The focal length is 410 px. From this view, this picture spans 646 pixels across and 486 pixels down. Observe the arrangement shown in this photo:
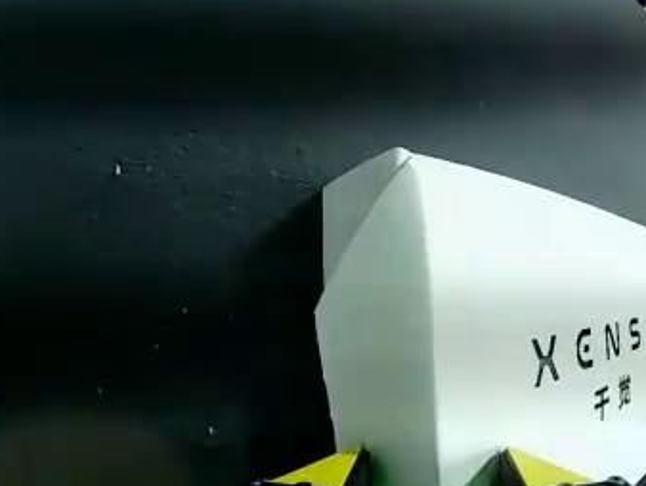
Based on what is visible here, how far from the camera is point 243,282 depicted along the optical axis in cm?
11.8

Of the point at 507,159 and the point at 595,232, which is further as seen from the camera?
the point at 507,159

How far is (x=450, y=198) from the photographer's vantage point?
0.331 ft

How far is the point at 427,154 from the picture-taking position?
0.514 feet

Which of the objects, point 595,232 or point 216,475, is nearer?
point 216,475

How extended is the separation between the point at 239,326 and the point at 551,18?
300 mm

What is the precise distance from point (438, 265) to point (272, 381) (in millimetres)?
60

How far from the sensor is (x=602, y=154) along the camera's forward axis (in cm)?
23.8

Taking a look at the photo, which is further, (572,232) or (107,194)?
(572,232)

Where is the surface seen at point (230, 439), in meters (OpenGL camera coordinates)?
(-0.030, -0.055, -0.107)

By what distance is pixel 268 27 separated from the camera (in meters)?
0.134

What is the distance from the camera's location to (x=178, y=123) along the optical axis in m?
0.116

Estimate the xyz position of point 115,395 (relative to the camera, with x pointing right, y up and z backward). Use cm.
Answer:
(-6.0, -3.7, -9.6)

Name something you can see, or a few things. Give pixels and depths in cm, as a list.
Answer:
- box [473, 353]: 9.5 cm

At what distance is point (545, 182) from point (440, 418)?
0.160 metres

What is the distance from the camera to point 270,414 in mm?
114

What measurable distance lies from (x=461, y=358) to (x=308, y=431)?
5.5cm

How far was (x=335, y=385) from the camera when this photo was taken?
116 mm
